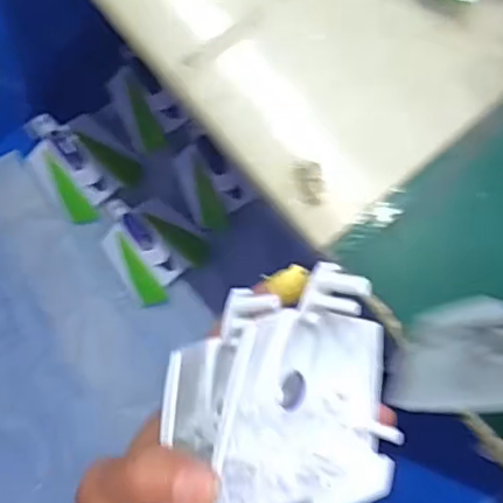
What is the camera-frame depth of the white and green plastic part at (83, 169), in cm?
65.8
